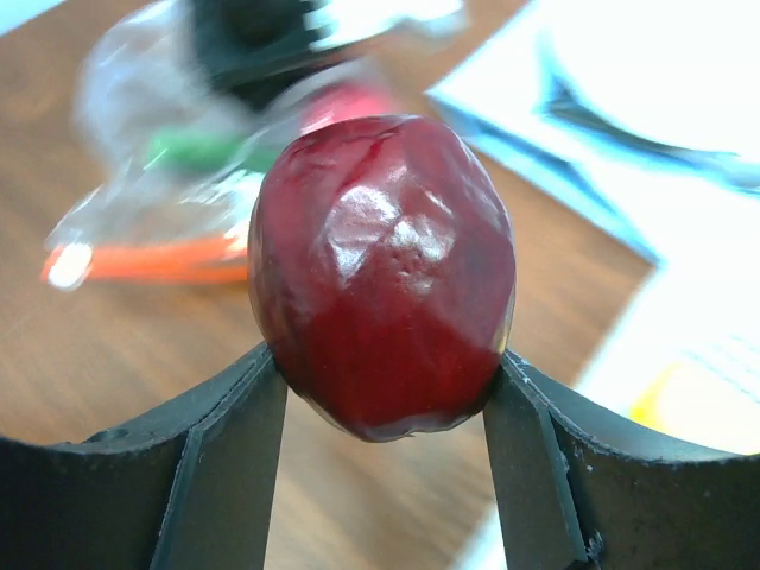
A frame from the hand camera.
Compared with the glossy maroon fruit at pixel [382, 273], the bag at pixel [178, 178] sits to the left in the photo.
toward the bag at pixel [178, 178], the camera-relative depth direction for the glossy maroon fruit at pixel [382, 273]: farther
The vertical direction in the picture that takes the glossy maroon fruit at pixel [382, 273] to the bag at pixel [178, 178] is up.
